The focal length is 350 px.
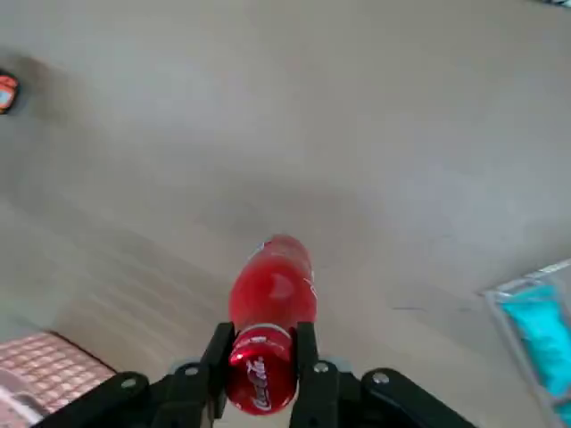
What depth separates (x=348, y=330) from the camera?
1.654ft

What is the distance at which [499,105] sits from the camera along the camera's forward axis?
439mm

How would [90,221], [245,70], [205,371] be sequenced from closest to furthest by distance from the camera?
[205,371]
[245,70]
[90,221]

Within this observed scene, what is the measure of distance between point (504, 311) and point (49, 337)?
745 millimetres

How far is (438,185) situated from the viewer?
18.21 inches

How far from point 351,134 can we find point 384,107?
5.7 cm

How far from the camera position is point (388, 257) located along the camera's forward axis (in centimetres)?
48.4

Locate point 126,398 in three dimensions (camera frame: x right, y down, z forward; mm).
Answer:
(-45, 51, 96)

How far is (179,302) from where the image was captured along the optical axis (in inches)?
22.49

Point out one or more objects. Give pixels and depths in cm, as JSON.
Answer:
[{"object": "bottle", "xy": [270, 300], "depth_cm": 16.1}]

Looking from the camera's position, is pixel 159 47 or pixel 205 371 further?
pixel 159 47

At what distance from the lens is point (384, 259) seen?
1.594ft

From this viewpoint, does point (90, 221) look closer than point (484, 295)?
No

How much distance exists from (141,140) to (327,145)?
1.019 ft

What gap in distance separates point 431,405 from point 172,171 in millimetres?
535

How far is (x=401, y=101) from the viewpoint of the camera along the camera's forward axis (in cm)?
46.8

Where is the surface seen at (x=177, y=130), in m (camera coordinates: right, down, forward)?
(-0.176, -0.137, 0.554)

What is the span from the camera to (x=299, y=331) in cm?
13.5
